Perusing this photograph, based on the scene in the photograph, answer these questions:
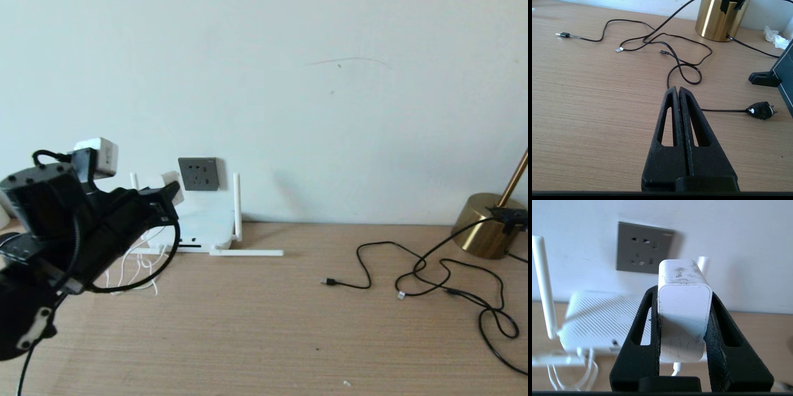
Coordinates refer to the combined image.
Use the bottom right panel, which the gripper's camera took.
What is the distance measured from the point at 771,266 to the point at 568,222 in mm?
385

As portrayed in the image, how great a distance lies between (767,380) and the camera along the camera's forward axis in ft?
0.209

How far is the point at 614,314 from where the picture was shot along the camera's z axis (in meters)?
0.342

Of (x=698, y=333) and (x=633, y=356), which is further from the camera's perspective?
(x=698, y=333)

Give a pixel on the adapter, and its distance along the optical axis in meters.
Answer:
(684, 309), 0.099 meters

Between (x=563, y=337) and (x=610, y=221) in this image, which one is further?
(x=563, y=337)

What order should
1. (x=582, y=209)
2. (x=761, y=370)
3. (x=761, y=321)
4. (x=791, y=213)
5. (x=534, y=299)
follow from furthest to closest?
(x=761, y=321) > (x=534, y=299) > (x=791, y=213) > (x=582, y=209) > (x=761, y=370)

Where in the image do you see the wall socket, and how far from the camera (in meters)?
(643, 247), 0.296 meters

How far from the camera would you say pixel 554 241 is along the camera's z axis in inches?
10.91

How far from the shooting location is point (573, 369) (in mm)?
301

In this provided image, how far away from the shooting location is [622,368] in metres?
0.068

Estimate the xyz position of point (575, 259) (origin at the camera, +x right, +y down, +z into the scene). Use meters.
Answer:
(-0.149, -0.066, 0.305)

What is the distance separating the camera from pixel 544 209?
0.241 metres

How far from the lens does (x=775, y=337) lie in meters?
0.428

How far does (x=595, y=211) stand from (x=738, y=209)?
21.4cm

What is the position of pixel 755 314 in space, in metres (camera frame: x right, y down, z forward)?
(0.253, 0.044, 0.478)

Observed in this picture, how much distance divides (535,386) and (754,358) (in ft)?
1.087

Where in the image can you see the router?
(599,319)

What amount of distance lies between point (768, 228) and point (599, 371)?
385 mm

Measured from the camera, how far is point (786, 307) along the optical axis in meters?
0.491
